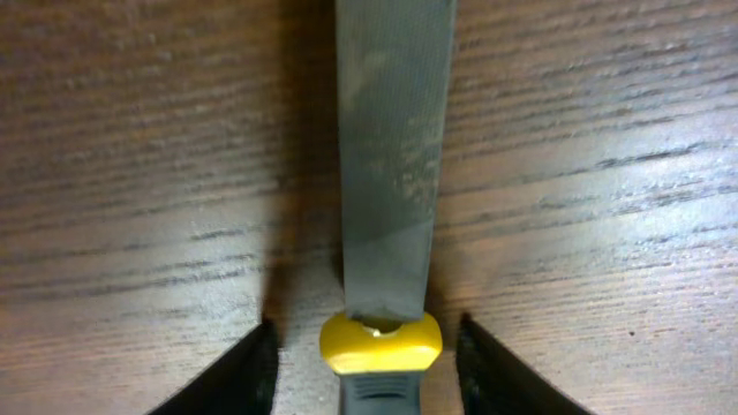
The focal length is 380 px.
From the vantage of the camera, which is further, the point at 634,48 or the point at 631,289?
the point at 631,289

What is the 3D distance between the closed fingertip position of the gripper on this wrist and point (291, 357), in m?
0.022

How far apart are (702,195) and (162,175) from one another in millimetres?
109

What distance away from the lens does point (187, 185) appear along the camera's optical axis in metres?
0.075

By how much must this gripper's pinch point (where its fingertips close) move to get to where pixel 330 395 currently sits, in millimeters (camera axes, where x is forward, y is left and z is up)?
(14, 11, -21)

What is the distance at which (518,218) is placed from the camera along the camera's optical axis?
0.256 ft

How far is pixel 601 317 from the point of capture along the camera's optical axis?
93 mm

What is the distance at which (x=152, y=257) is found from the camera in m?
0.084

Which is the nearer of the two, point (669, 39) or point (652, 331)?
point (669, 39)

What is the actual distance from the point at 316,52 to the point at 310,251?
4.1 centimetres

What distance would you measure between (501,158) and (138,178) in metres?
0.071

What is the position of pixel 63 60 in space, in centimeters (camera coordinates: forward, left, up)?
(6.3, 5.2, 2.5)

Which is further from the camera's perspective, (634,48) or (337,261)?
(337,261)

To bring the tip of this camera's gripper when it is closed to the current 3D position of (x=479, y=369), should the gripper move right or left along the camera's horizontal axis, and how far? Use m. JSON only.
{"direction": "right", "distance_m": 0.023}

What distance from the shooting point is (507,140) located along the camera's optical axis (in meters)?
0.069

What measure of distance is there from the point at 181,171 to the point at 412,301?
2.03 inches

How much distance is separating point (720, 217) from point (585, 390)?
60mm

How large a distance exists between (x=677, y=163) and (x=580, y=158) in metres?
0.019

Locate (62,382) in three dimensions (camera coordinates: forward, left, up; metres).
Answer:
(0.107, 0.089, -0.050)

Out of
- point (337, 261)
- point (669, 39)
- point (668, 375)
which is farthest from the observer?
point (668, 375)

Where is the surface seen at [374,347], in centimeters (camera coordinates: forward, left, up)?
(7.5, -0.1, -2.8)

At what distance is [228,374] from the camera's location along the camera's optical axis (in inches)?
2.62

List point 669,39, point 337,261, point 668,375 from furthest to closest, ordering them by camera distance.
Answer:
point 668,375, point 337,261, point 669,39

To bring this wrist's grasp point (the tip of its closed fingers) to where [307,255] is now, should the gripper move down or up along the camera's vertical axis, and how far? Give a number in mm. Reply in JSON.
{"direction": "up", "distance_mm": 23}

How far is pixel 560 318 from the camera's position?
0.304 feet

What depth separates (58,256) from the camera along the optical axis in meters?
0.084

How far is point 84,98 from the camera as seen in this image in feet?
0.216
